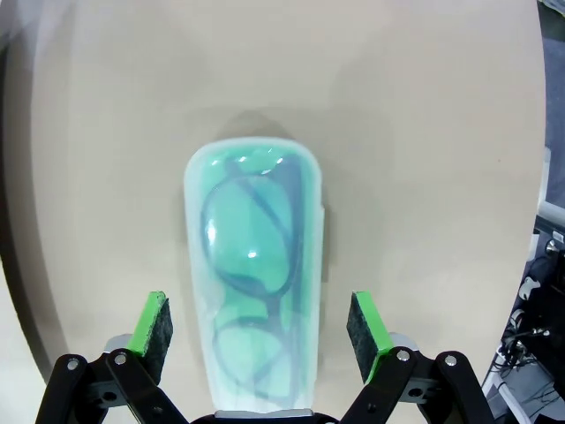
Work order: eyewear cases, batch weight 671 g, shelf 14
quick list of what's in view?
A translucent mint green case with glasses inside, two black gripper fingers with bright green parts, a beige tabletop, and some dark equipment and cables at the right edge.

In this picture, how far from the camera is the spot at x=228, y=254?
14.8 centimetres

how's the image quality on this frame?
Bright, slightly soft, some glare

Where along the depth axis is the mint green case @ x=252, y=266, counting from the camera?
14.9 centimetres

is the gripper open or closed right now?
The gripper is open, with its two fingers spread apart.

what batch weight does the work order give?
The work order gives a batch weight of 671 g.

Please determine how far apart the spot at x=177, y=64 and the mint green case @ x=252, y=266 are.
10.7 centimetres

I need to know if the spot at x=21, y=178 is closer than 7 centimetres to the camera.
nope

